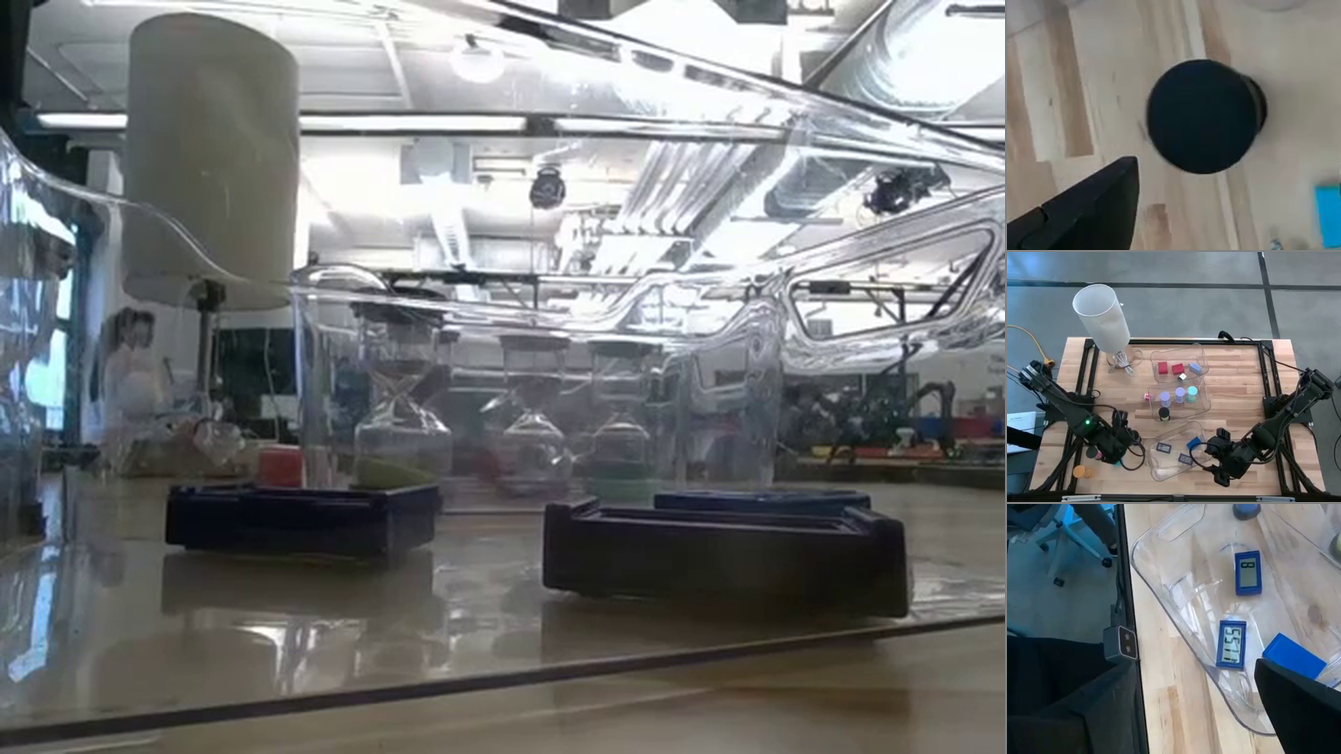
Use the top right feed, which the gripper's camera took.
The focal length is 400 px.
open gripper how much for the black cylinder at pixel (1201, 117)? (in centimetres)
Close to 4.5 centimetres.
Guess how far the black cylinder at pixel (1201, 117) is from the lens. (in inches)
Looks like 6.2 inches.
